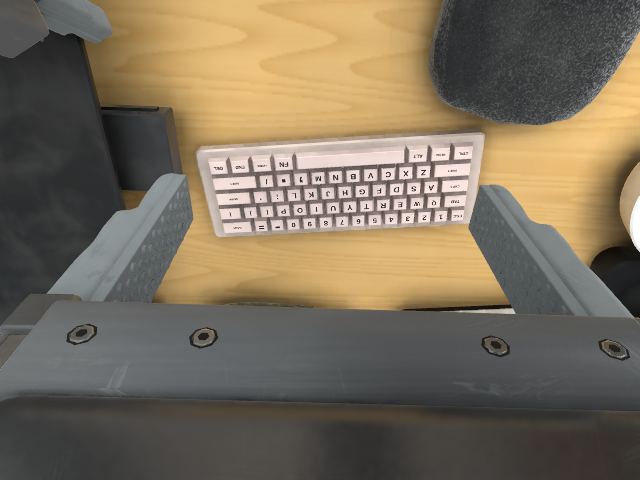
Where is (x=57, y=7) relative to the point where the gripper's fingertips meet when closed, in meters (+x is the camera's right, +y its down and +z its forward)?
(-0.177, -0.138, 0.109)

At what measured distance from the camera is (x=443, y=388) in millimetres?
64

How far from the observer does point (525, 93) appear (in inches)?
14.93

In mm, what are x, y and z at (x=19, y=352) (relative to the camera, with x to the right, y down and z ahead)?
(-49, 18, 67)

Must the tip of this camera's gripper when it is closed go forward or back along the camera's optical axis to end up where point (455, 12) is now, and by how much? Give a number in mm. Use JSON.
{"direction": "forward", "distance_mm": 184}

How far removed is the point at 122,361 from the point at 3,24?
0.24m

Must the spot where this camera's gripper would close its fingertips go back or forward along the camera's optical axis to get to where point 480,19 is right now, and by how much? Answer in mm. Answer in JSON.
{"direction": "forward", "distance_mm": 183}

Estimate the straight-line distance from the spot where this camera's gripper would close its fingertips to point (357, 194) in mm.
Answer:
304

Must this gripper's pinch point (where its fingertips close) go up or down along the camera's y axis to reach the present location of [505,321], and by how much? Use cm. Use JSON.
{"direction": "down", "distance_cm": 3.0}

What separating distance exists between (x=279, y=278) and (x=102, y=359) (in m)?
0.49

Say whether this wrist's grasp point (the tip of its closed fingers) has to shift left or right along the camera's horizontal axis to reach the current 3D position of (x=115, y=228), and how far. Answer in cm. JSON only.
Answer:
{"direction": "left", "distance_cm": 6.5}

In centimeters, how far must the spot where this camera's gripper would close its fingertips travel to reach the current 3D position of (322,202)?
31.0

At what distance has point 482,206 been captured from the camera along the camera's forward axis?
155mm

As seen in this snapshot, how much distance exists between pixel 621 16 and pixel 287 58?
0.949 feet

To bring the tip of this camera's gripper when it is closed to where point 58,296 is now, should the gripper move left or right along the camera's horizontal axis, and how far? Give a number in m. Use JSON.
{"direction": "left", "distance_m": 0.063}

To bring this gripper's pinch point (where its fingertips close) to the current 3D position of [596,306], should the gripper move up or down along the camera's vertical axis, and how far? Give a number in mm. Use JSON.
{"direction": "down", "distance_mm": 31}

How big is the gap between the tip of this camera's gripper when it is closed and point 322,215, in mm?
320

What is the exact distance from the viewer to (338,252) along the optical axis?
1.757ft

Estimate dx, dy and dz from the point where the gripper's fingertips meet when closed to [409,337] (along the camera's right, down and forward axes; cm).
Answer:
(1.1, 3.2, -9.0)

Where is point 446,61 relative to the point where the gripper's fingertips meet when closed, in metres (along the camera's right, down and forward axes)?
(0.108, -0.144, 0.206)
